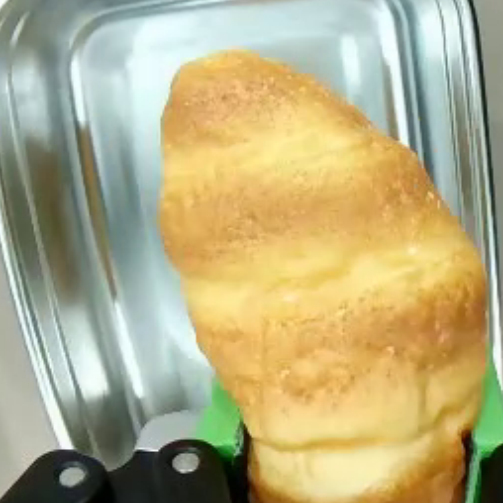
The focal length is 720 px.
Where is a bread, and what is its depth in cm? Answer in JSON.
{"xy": [315, 272], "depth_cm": 10.6}
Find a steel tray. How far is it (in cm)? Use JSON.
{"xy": [38, 193], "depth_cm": 18.5}
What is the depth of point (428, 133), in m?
0.21
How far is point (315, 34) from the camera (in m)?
0.22
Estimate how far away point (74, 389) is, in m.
0.19
